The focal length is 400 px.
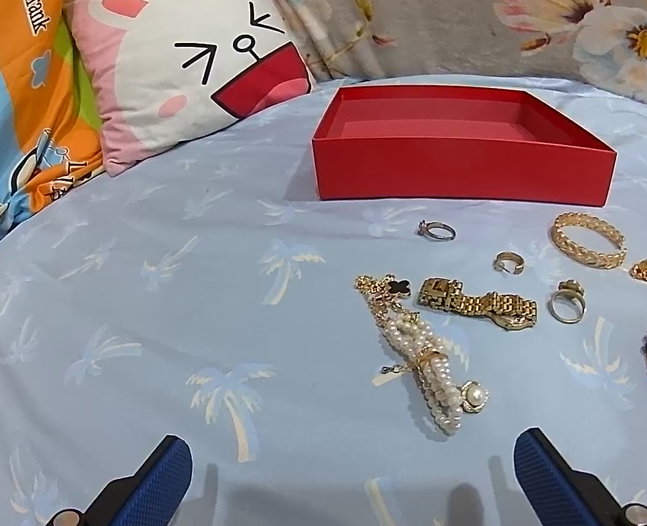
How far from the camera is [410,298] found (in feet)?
0.660

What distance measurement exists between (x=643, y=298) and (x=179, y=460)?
248mm

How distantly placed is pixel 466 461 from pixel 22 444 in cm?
21.2

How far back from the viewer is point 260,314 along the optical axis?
20.4 centimetres

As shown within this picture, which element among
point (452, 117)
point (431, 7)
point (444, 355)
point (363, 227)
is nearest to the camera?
point (444, 355)

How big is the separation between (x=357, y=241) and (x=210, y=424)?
146mm

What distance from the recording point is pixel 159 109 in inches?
18.93

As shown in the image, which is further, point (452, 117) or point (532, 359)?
point (452, 117)

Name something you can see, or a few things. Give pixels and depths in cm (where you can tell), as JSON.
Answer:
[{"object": "light blue sheet", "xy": [92, 320], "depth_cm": 22.0}, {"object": "red box", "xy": [461, 158], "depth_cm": 27.1}, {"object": "pink cartoon pillow", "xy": [182, 69], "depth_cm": 48.3}, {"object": "rings", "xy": [568, 302]}, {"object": "gold watch", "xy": [477, 302], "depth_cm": 18.7}, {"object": "tangled pearl necklace", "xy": [429, 365]}]

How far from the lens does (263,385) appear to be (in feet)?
0.541

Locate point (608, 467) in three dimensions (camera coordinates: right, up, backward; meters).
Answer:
(0.108, -0.074, -0.106)

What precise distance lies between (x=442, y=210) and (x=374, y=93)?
26.4 cm

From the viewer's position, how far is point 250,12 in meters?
0.534

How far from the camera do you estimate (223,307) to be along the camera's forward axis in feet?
0.699

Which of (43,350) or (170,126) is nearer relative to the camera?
(43,350)

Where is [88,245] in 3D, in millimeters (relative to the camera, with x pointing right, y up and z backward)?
(-210, 23, -309)

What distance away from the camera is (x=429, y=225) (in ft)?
0.838

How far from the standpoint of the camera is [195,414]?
155 millimetres
